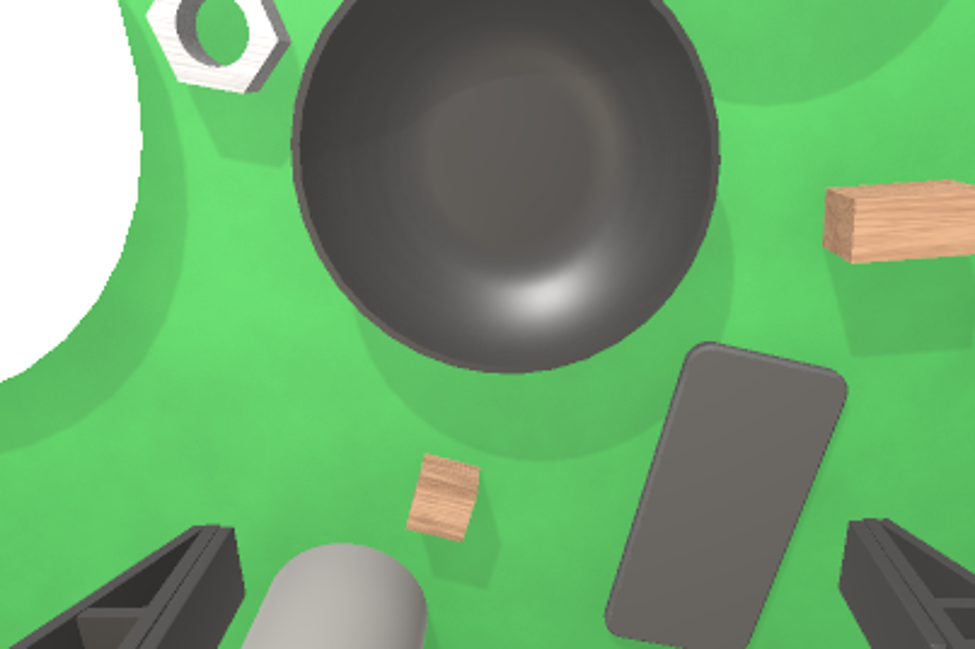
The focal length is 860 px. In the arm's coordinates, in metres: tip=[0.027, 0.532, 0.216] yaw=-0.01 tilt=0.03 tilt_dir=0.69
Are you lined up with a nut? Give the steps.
Nut: pixel (199, 64)
Where the gripper would land: (524, 225)
Offset right in the image ≈ -0.114 m
Offset up in the image ≈ 0.059 m
Image right, in the arm's axes = (cos(yaw), sin(yaw)) = (cos(-0.01), sin(-0.01)) = (1.000, -0.010)
Image up, in the arm's axes = (-sin(yaw), cos(yaw)) = (0.010, 1.000)
Move = offset right * image right + offset up * image up = -0.114 * (1.000, -0.010) + 0.059 * (0.010, 1.000) = (-0.113, 0.060) m
New position = tip + move = (0.027, 0.532) + (-0.113, 0.060) = (-0.086, 0.592) m
Length of the move = sqrt((-0.113)^2 + 0.060^2) = 0.128 m
Lined up (within 0.02 m)? 0.128 >= 0.02, so no
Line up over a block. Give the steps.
Block: pixel (443, 497)
Where the gripper would land: (524, 225)
Offset right in the image ≈ -0.036 m
Offset up in the image ≈ -0.109 m
Image right, in the arm's axes = (cos(yaw), sin(yaw)) = (cos(-0.01), sin(-0.01)) = (1.000, -0.010)
Image up, in the arm's axes = (-sin(yaw), cos(yaw)) = (0.010, 1.000)
Move = offset right * image right + offset up * image up = -0.036 * (1.000, -0.010) + (-0.109) * (0.010, 1.000) = (-0.037, -0.109) m
New position = tip + move = (0.027, 0.532) + (-0.037, -0.109) = (-0.010, 0.423) m
Length of the move = sqrt((-0.037)^2 + (-0.109)^2) = 0.115 m
Lined up before moving (within 0.02 m)? 0.115 >= 0.02, so no
